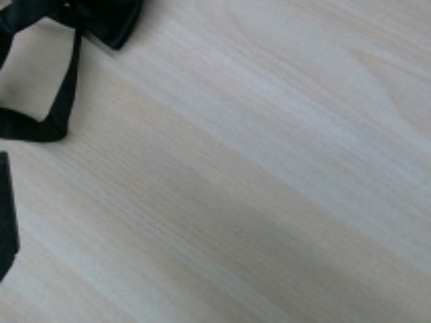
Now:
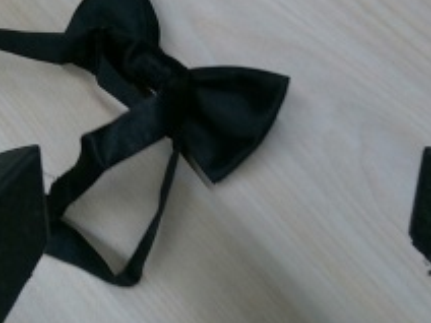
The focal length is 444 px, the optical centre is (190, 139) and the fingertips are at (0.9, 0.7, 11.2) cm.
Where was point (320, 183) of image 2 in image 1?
[198, 32]
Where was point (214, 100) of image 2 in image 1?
out of view
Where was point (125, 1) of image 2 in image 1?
out of view
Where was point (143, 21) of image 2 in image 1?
out of view
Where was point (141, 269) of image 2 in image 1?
[65, 125]
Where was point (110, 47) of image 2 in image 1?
out of view
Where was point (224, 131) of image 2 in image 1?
[110, 4]
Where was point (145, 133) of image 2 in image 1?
[40, 5]
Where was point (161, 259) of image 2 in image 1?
[83, 116]
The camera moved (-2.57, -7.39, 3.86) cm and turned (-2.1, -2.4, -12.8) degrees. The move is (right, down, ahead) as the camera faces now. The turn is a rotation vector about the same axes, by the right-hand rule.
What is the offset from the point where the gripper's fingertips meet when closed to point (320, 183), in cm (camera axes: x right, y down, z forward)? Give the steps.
In image 1: (198, 32)
Lens distortion: small
With the camera's turn undone = (198, 32) rotated by (2.1, 2.4, 12.8) degrees = (242, 21)
Shift in y = 21 − 183 = -162 px
Pixels from centre = 21 − 139 = -118 px
Depth = (focal length × move down − pixels from centre × move ahead) ÷ shift = (444 × (-7.39) − (-118) × 3.86) ÷ (-162) = (-3281.16 − (-455.48)) ÷ (-162) = -2825.68 ÷ (-162) = 17.4 cm
Right of the camera = (x − centre x) × depth ÷ focal length = (320 − 190) × 17.4 ÷ 444 = 5.1 cm
Down from the camera = (y − centre y) × depth ÷ focal length = (183 − 139) × 17.4 ÷ 444 = 1.7 cm
From the fingertips = (right, down, depth) − fingertips = (5.1, 1.7, 17.4) − (0.9, 0.7, 11.2) = (4.2, 1.0, 6.2) cm
Is that point where the fingertips would close? no
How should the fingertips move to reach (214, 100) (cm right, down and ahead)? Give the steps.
In image 1: out of view, so can't triangulate
Depth by eye ≈ 17.4 cm
Right of the camera = (x − centre x) × depth ÷ focal length = (214 − 190) × 17.4 ÷ 444 = 0.9 cm
Down from the camera = (y − centre y) × depth ÷ focal length = (100 − 139) × 17.4 ÷ 444 = -1.5 cm
From the fingertips = (right, down, depth) − fingertips = (0.9, -1.5, 17.4) − (0.9, 0.7, 11.2) = (0.0, -2.2, 6.2) cm
Is that point where the fingertips would close? no
